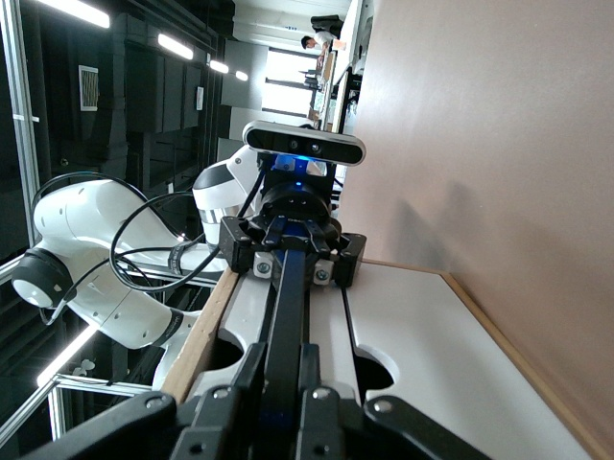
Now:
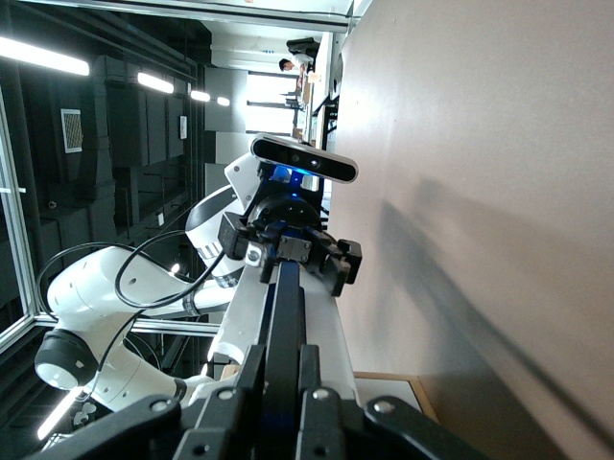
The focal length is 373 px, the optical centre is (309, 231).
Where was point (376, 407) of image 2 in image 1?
on the gripper
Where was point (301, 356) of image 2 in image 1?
on the gripper
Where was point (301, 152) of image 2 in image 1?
moved
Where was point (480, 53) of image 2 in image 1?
out of view
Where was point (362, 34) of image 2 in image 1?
out of view
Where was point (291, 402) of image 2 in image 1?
on the gripper
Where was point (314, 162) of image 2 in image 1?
moved
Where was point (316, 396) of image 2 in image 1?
on the gripper
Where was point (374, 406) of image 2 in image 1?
on the gripper
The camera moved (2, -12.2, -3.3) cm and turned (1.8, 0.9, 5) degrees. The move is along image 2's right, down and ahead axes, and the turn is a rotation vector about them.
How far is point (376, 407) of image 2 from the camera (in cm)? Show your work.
In image 1: it moves with the camera, so can't triangulate
Depth by eye ≈ 10.9 cm
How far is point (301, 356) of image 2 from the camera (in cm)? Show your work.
In image 1: it moves with the camera, so can't triangulate
Depth by eye ≈ 14.5 cm
